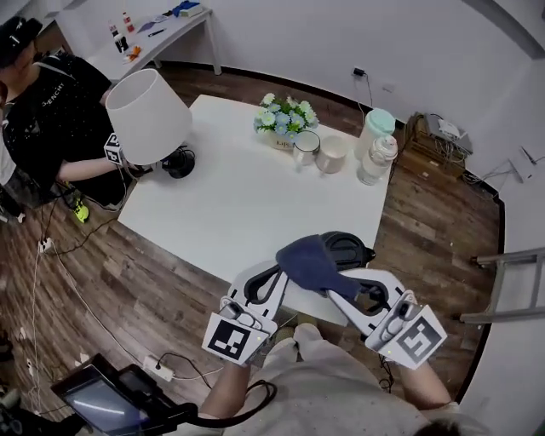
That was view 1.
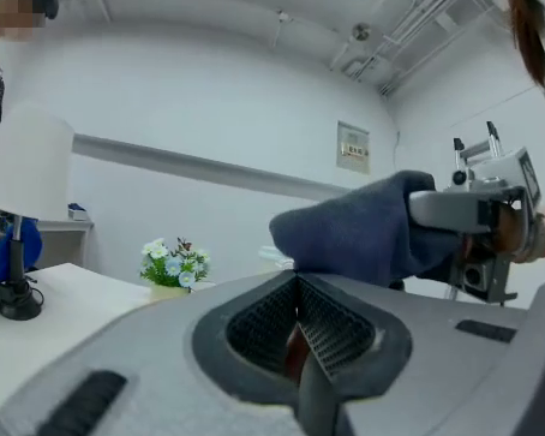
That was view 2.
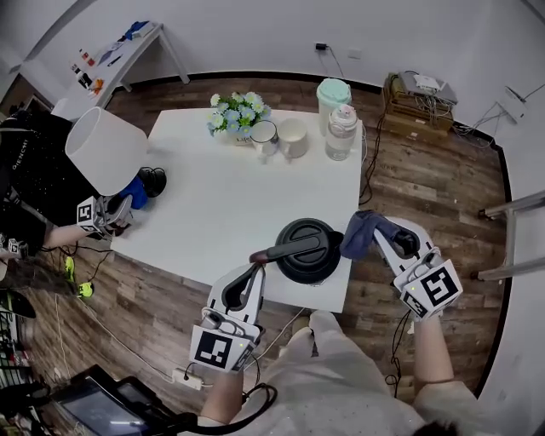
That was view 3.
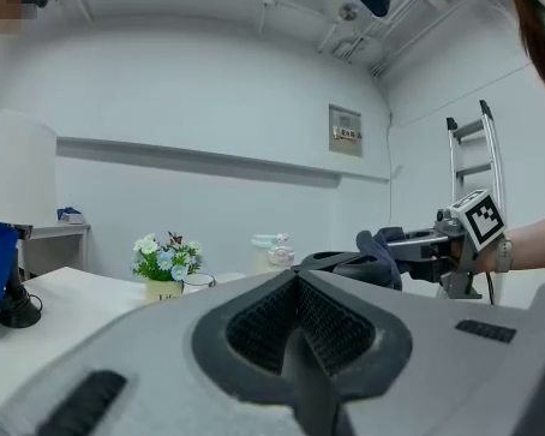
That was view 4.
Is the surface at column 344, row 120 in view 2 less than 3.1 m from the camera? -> yep
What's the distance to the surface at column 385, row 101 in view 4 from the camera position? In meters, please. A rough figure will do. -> 1.9 m from the camera.
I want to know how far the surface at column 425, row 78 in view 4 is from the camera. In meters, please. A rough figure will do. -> Roughly 1.2 m.
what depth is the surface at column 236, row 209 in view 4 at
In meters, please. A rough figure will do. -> The camera is 1.6 m from the surface at column 236, row 209 in view 4.
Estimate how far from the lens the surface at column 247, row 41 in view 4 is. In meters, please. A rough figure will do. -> The depth is 1.4 m.
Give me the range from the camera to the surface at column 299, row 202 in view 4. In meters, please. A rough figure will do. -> 1.8 m or so.
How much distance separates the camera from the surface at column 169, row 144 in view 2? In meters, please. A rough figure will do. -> Close to 1.4 m.
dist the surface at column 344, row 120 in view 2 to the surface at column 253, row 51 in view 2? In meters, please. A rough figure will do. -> 1.4 m
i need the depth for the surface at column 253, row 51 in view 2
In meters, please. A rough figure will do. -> Approximately 1.5 m.
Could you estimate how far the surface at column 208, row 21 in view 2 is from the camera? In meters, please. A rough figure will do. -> Approximately 1.3 m.
